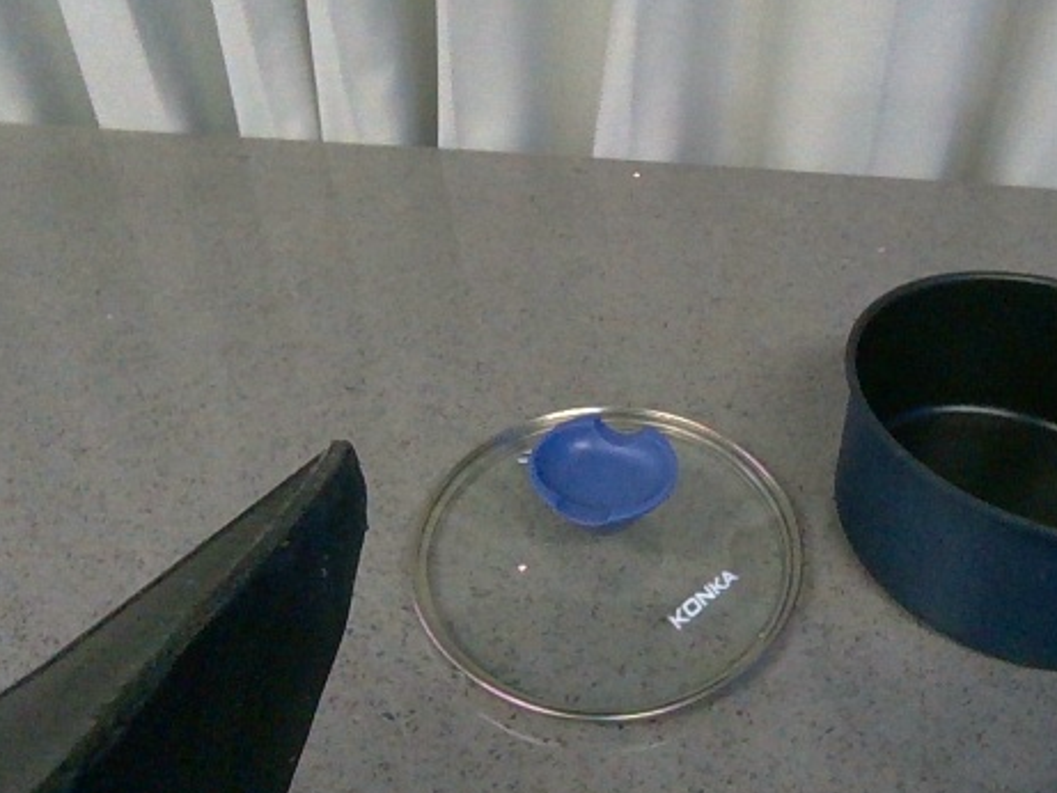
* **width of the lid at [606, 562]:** 6.6 inches.
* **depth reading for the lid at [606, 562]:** 15.6 inches.
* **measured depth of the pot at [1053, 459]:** 17.7 inches.
